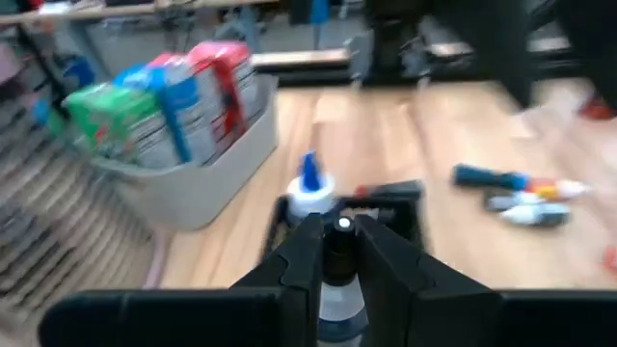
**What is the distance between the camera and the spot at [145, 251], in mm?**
~272 mm

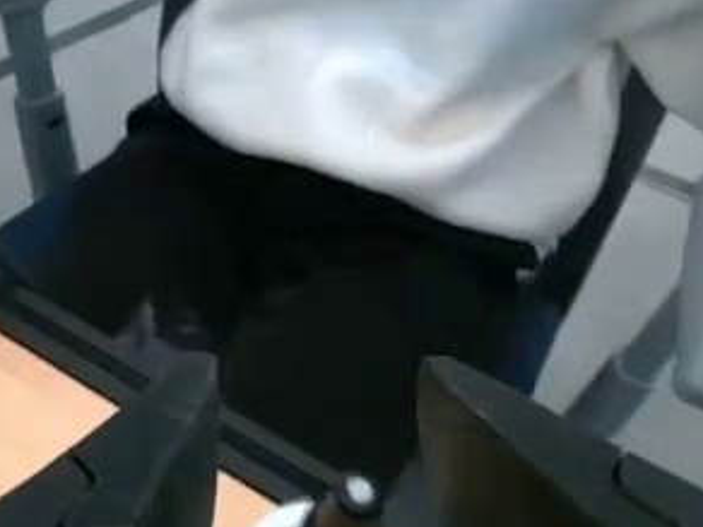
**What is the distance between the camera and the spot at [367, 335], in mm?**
~575 mm

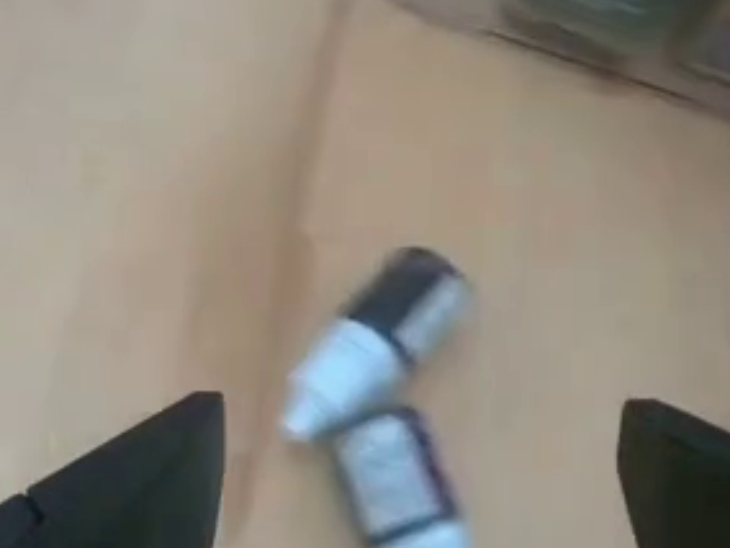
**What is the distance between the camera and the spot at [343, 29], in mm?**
~233 mm

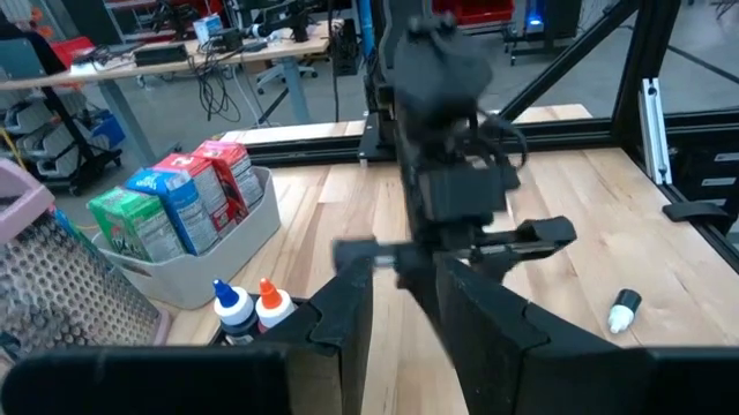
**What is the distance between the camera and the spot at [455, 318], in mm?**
~88 mm

